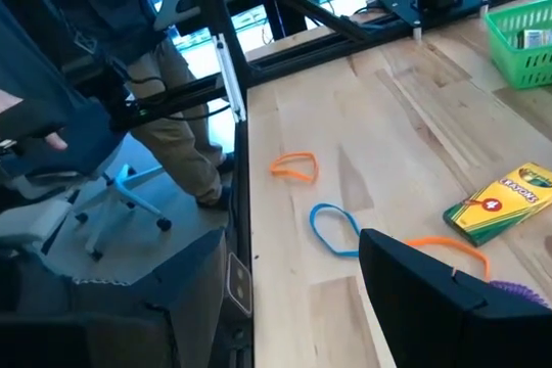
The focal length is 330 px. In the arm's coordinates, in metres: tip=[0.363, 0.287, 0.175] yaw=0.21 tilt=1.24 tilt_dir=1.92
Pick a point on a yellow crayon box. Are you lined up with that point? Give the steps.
Yellow crayon box: pixel (502, 204)
Spot straight below the gripper: below the picture
Offset right in the picture ≈ 0.134 m
Offset up in the picture ≈ 0.130 m
Picture right, in the arm's axes = (cos(yaw), sin(yaw)) = (cos(0.21), sin(0.21)) = (0.978, 0.208)
Picture up, in the arm's axes = (-sin(yaw), cos(yaw)) = (-0.208, 0.978)
Move = offset right × picture right + offset up × picture up = 0.134 × (0.978, 0.208) + 0.130 × (-0.208, 0.978) = (0.104, 0.155) m
New position = tip + move = (0.363, 0.287) + (0.104, 0.155) = (0.467, 0.442) m
Length of the move = √(0.104² + 0.155²) = 0.187 m
Lined up (within 0.02 m)? 0.187 ≥ 0.02, so no
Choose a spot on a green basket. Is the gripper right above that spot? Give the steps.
Green basket: pixel (548, 64)
Spot straight below the gripper: below the picture
Offset right in the picture ≈ 0.257 m
Offset up in the picture ≈ 0.292 m
Picture right, in the arm's axes = (cos(yaw), sin(yaw)) = (cos(0.21), sin(0.21)) = (0.978, 0.208)
Picture up, in the arm's axes = (-sin(yaw), cos(yaw)) = (-0.208, 0.978)
Move = offset right × picture right + offset up × picture up = 0.257 × (0.978, 0.208) + 0.292 × (-0.208, 0.978) = (0.191, 0.339) m
New position = tip + move = (0.363, 0.287) + (0.191, 0.339) = (0.554, 0.626) m
Length of the move = √(0.191² + 0.339²) = 0.389 m
Lined up (within 0.02 m)? 0.389 ≥ 0.02, so no
